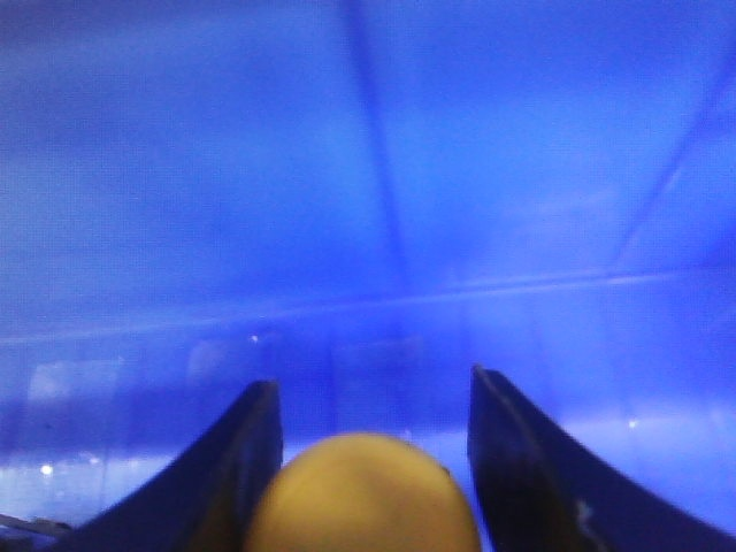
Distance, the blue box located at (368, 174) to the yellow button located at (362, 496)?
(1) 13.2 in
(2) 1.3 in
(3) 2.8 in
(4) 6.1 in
(3) 2.8 in
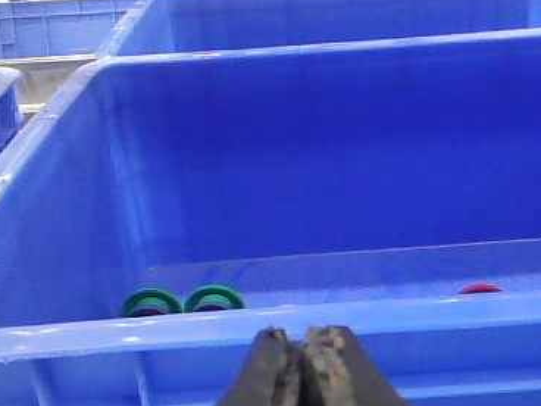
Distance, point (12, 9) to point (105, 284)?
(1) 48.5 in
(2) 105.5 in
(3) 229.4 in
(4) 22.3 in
(1) 48.5 in
